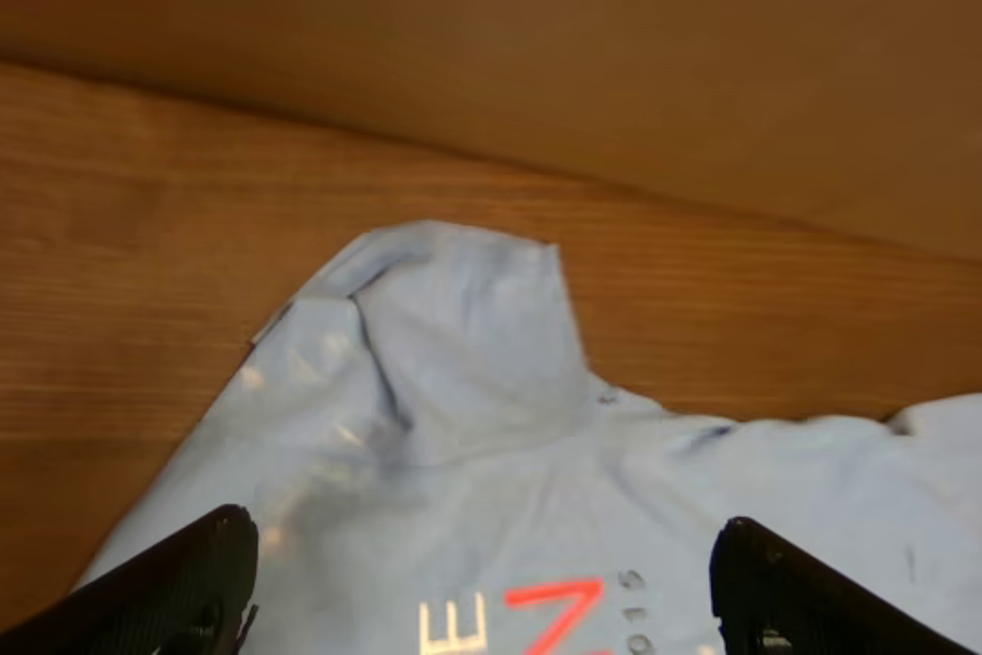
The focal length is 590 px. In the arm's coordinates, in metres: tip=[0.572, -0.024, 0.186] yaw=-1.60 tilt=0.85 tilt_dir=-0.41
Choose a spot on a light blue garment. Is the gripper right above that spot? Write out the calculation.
Light blue garment: at (457, 479)
Spot straight below the gripper: (317, 525)
Gap right in the image ~ 0.066 m
Gap up in the image ~ 0.022 m
Image right, in the arm's axes = (cos(yaw), sin(yaw)) = (cos(-1.60), sin(-1.60)) = (-0.029, -1.000)
Image up, in the arm's axes = (-sin(yaw), cos(yaw)) = (1.000, -0.029)
Move = gap right * image right + gap up * image up = 0.066 * (-0.029, -1.000) + 0.022 * (1.000, -0.029) = (0.020, -0.067) m
New position = tip + move = (0.572, -0.024) + (0.020, -0.067) = (0.592, -0.091) m
Distance to move = sqrt(0.020**2 + (-0.067)**2) = 0.070 m
Lined up (within 0.02 m)? 0.070 >= 0.02, so no
